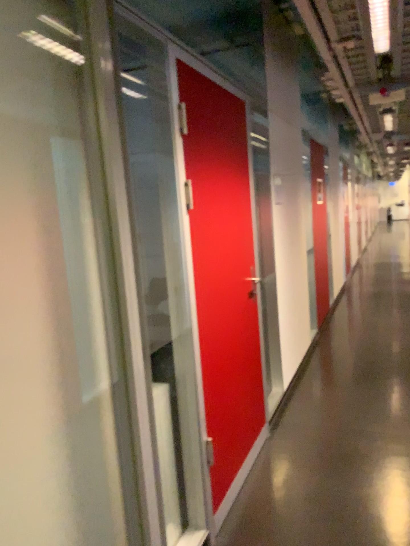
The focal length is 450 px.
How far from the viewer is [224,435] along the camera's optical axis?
2.23m

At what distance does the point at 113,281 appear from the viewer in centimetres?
121

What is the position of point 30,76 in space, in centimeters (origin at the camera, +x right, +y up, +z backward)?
(-41, 45, -106)

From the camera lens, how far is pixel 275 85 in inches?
133

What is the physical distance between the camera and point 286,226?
3.57 metres

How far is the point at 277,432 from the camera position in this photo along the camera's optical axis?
2.94 m

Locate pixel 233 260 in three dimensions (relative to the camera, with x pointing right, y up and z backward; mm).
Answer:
(153, 36, -2410)

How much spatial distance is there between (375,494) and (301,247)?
2.31m

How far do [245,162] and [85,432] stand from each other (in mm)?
1880

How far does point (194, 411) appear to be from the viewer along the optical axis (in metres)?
1.91

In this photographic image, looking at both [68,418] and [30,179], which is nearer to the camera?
[30,179]

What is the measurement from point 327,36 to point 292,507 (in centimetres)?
236

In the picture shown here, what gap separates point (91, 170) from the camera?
3.89 ft

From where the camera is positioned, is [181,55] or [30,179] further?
[181,55]

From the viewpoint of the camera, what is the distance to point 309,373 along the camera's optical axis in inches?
154

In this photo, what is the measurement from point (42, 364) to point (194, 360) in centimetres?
91

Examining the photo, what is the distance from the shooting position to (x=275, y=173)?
3.29 metres

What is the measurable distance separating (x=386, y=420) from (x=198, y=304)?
1.81 meters

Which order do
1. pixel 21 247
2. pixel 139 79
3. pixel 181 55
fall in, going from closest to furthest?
pixel 21 247 < pixel 139 79 < pixel 181 55

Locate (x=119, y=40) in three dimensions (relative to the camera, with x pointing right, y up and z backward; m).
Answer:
(-0.33, 0.87, -1.74)

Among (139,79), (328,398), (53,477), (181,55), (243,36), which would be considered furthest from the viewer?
(243,36)

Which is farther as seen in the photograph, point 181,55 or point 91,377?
point 181,55

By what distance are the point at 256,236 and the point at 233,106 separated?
0.94m
